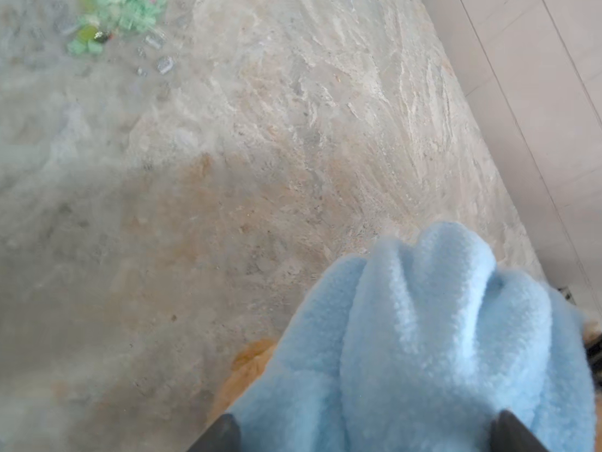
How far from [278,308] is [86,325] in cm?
13.1

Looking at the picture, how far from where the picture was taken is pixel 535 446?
7.2 centimetres

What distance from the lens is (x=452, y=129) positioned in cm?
59.2

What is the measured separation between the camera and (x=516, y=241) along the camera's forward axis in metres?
0.59

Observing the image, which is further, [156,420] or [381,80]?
[381,80]

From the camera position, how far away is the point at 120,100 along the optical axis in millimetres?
309

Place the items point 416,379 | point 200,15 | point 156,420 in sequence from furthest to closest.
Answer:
point 200,15, point 156,420, point 416,379

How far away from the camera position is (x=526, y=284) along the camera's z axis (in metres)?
0.11

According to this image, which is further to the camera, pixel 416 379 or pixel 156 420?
pixel 156 420

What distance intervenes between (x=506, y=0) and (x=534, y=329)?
0.75 meters

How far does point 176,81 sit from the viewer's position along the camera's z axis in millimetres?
340

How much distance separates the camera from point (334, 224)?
382 millimetres

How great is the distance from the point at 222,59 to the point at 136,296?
22.5 cm

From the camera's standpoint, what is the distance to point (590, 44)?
542 millimetres

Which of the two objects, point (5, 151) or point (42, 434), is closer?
point (42, 434)

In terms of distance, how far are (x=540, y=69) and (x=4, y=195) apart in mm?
753

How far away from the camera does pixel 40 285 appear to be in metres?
0.25

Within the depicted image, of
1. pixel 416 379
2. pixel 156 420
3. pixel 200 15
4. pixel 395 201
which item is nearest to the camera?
pixel 416 379

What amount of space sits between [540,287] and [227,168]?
0.28m

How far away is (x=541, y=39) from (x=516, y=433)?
0.74m

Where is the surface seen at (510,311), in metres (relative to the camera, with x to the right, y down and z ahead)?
(0.066, 0.025, 0.106)

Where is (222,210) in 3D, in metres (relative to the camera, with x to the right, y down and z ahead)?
(-0.063, -0.012, 0.322)

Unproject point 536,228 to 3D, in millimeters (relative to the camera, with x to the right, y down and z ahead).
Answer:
(478, 6, 669)
